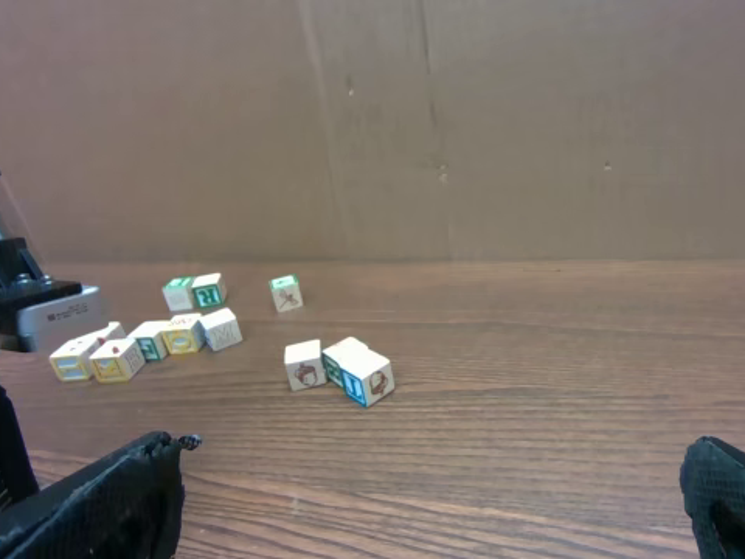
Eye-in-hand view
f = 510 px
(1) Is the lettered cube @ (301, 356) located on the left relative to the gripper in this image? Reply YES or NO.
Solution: YES
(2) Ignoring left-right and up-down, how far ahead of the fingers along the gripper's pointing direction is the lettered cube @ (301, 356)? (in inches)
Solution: approximately 11.5 in
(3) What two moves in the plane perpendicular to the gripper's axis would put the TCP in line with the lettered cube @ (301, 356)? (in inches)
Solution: 4.9 in left, 6.7 in down
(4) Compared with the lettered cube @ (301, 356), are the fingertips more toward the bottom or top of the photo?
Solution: bottom
